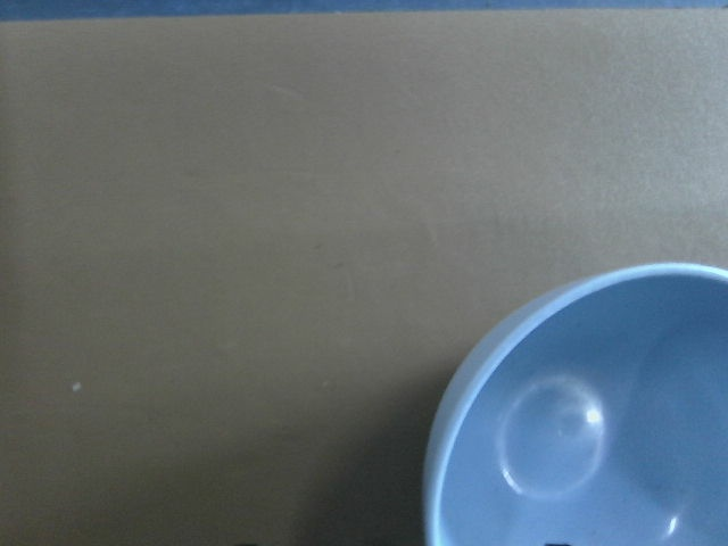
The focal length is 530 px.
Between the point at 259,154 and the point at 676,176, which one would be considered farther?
the point at 676,176

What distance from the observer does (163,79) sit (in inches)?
6.83

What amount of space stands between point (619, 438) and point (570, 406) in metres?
0.022

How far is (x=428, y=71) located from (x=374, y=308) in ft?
0.282

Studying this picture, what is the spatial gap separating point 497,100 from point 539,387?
0.338ft

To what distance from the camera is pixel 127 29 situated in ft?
0.562

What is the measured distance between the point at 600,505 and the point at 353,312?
0.112 meters

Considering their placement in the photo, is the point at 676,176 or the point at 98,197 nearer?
the point at 98,197

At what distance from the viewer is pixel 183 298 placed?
0.178 metres

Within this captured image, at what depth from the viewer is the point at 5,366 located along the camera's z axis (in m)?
0.171

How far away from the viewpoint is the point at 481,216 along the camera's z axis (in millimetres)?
192

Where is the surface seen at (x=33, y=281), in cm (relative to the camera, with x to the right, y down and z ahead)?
(-10.7, 0.2, 17.1)

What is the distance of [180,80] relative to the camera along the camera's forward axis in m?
0.174

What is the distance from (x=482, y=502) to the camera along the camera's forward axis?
17.9 centimetres

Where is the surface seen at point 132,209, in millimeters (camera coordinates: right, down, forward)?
(-76, -22, 174)

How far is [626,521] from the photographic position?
0.188 metres

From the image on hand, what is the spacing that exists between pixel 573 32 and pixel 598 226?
0.072 m

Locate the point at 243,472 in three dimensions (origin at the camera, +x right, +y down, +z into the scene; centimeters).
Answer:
(-4.2, 6.8, 18.4)

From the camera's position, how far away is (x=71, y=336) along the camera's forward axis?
17.4cm

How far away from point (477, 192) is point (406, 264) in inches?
1.44

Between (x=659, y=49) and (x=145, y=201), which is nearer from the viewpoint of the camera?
(x=145, y=201)
